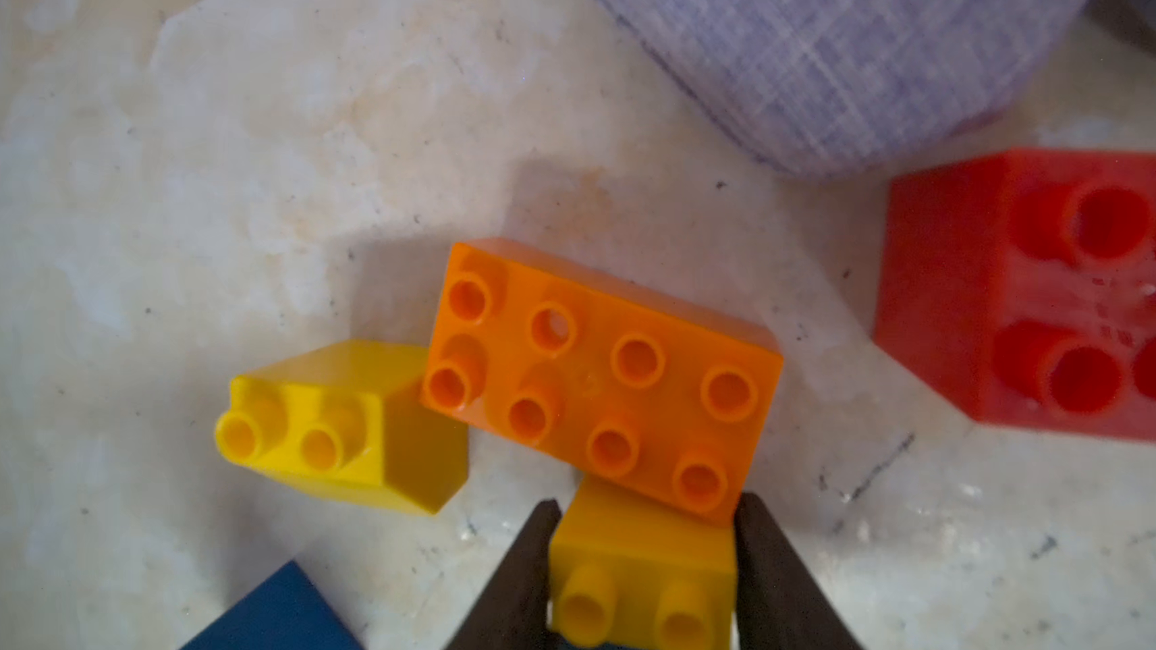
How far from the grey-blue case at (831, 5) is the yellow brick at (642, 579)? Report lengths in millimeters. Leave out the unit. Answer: 85
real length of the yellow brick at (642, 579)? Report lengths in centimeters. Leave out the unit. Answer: 3.1
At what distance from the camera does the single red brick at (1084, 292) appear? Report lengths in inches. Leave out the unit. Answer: 2.1
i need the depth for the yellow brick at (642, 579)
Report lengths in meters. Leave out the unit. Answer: 0.074
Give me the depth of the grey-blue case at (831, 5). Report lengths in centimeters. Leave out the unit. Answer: 6.0
